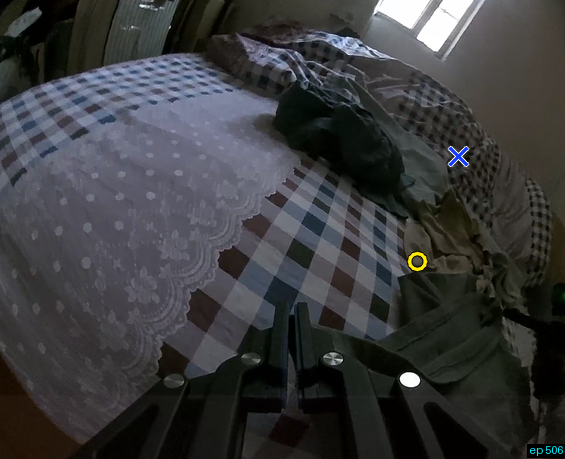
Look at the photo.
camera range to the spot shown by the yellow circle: 333 mm
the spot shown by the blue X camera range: 731 mm
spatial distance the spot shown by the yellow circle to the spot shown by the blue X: 693 mm
